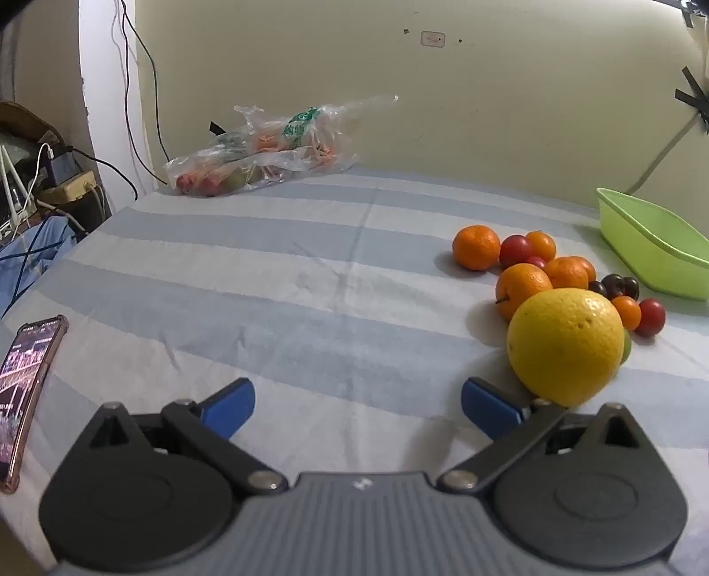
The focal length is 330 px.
### distance the point at (580, 168) and the striped tablecloth seen at (275, 301)
490 millimetres

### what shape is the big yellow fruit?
it's round, like a ball.

### How far is the point at (152, 270) from the point at (491, 422)?
287 millimetres

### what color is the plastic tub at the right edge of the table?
light green

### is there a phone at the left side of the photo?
yes, there is

### What's the distance to the point at (594, 337) from the camera position?
121 millimetres

